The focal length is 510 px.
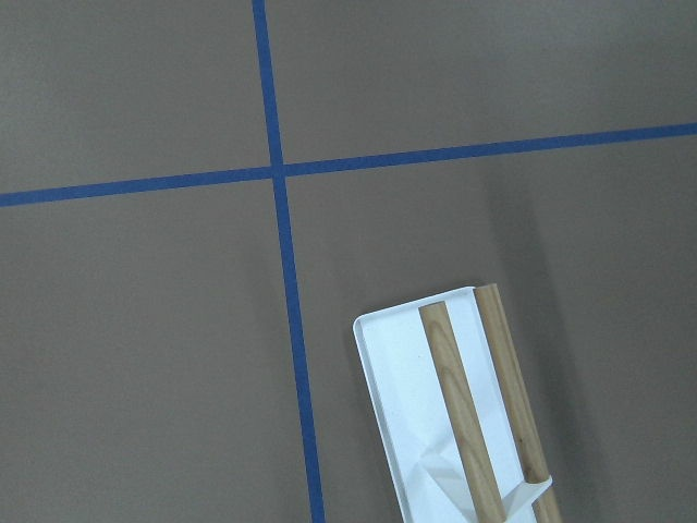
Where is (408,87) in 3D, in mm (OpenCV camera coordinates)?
(49, -145, 417)

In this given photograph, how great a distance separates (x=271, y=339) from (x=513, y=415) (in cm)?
18.4

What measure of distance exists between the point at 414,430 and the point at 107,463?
0.749 ft

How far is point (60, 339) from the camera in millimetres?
376

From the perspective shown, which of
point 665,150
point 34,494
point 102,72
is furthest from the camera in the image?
point 665,150

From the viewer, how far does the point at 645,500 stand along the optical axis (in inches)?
15.68

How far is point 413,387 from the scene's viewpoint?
1.282 ft

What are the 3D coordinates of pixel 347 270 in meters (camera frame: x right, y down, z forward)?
(-0.001, 0.005, 0.398)

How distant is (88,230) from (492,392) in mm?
336

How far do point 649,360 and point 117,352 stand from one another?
41.8 centimetres

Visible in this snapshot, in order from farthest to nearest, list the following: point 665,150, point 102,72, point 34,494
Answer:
point 665,150 > point 102,72 > point 34,494

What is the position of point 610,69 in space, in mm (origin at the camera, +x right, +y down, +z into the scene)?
(224, -167, 432)

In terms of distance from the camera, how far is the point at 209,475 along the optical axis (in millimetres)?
375

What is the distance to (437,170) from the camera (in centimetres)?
41.2

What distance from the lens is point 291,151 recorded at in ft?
1.325

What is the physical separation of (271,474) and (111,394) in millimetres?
133

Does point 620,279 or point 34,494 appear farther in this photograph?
point 620,279

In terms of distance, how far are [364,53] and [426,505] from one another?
35.9 centimetres

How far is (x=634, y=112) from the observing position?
430mm

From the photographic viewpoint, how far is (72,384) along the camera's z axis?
374 mm

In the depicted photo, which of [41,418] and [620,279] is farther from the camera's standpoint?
[620,279]

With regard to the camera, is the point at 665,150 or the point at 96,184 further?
the point at 665,150

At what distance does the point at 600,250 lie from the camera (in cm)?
41.6
